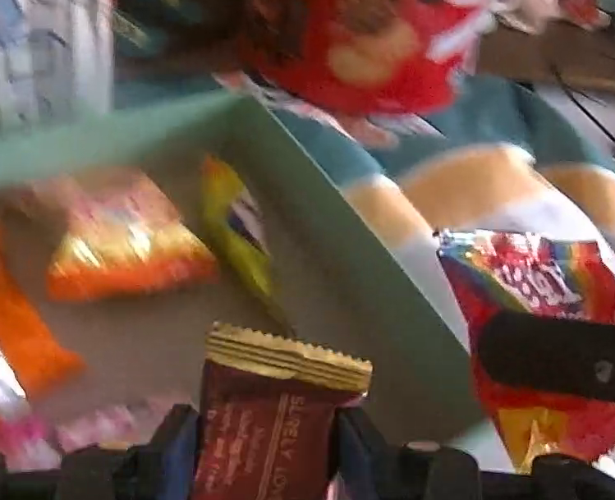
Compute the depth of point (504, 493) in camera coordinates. 3.6 inches
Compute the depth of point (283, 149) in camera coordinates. 13.5 inches
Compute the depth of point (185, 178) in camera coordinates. 14.3 inches
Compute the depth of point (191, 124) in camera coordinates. 13.8 inches
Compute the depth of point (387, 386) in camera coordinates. 11.7 inches
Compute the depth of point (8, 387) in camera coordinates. 9.5 inches
